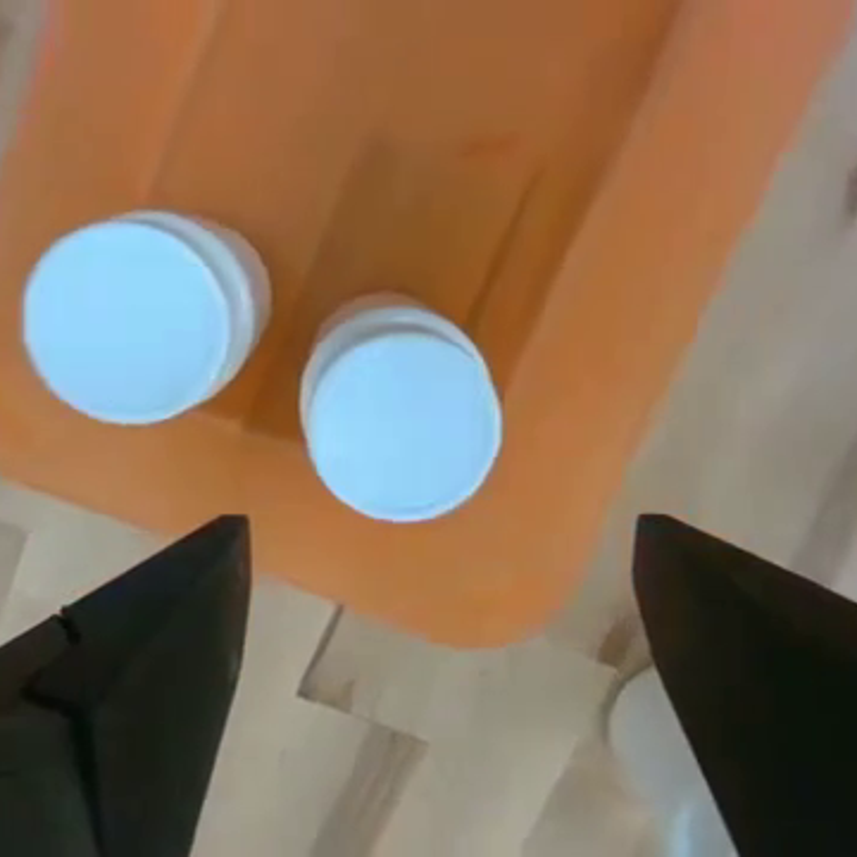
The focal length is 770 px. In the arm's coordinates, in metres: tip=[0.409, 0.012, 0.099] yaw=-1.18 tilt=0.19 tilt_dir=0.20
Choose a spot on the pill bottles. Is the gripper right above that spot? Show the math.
Pill bottles: pixel (398, 422)
Spot straight below the gripper: (437, 492)
Gap right in the image ≈ -0.007 m
Gap up in the image ≈ 0.014 m
Image right, in the arm's axes = (cos(yaw), sin(yaw)) = (cos(-1.18), sin(-1.18)) = (0.381, -0.925)
Image up, in the arm's axes = (-sin(yaw), cos(yaw)) = (0.925, 0.381)
Move = gap right · image right + gap up · image up = -0.007 · (0.381, -0.925) + 0.014 · (0.925, 0.381) = (0.010, 0.012) m
Target = tip + move = (0.409, 0.012) + (0.010, 0.012) = (0.419, 0.024) m
Distance to move = √(0.010² + 0.012²) = 0.016 m
Lined up (within 0.02 m)? 0.016 < 0.02, so yes
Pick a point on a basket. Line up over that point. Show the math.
Basket: pixel (632, 284)
Spot straight below the gripper: (437, 492)
Gap right in the image ≈ 0.061 m
Gap up in the image ≈ 0.040 m
Image right, in the arm's axes = (cos(yaw), sin(yaw)) = (cos(-1.18), sin(-1.18)) = (0.381, -0.925)
Image up, in the arm's axes = (-sin(yaw), cos(yaw)) = (0.925, 0.381)
Move = gap right · image right + gap up · image up = 0.061 · (0.381, -0.925) + 0.040 · (0.925, 0.381) = (0.060, -0.041) m
Target = tip + move = (0.409, 0.012) + (0.060, -0.041) = (0.469, -0.029) m
Distance to move = √(0.060² + (-0.041)²) = 0.073 m
Lined up before moving (within 0.02 m)? 0.073 ≥ 0.02, so no
